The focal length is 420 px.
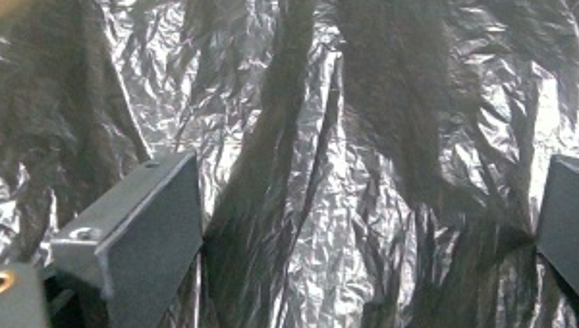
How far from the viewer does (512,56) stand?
0.421 feet

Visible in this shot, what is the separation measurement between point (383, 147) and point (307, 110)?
0.025m

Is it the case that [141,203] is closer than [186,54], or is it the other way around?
[141,203]

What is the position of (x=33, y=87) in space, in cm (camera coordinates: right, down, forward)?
(-8.0, -2.4, 13.9)

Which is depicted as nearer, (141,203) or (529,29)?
(141,203)

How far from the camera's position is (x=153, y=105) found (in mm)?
131

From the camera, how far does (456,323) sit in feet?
0.341

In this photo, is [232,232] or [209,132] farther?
[209,132]

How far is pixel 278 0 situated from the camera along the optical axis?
5.63 inches

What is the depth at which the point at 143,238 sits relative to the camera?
0.237ft

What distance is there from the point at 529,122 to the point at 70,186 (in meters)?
0.132

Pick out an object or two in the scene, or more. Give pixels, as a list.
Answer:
- wrinkled film (363,151)

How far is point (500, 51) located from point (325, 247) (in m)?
0.086

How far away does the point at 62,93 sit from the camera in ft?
0.449

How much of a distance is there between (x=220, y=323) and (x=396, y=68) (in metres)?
0.090

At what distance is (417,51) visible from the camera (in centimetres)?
13.5

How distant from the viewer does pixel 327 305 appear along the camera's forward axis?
106 mm

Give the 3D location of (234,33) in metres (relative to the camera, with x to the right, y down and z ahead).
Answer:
(-0.018, -0.044, 0.140)
